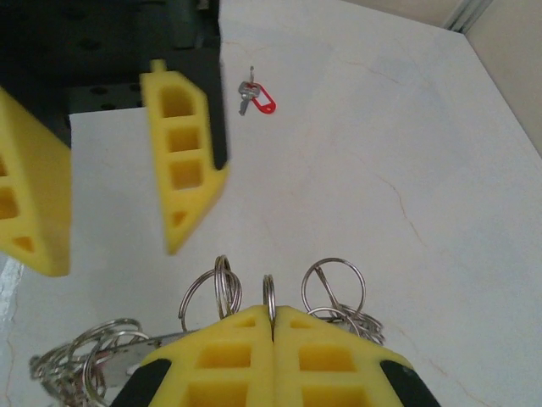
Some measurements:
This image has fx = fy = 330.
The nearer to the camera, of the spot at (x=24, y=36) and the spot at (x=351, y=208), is the spot at (x=24, y=36).
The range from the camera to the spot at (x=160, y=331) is 23.7 cm.
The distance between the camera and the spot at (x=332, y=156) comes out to 37.7 cm.
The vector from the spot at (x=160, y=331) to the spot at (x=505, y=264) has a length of 36.4 cm.
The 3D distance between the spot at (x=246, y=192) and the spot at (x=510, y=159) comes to 40.5 cm.
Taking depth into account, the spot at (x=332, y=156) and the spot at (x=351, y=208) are 6.7 cm apart.
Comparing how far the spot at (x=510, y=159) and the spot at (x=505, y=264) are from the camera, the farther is the spot at (x=510, y=159).
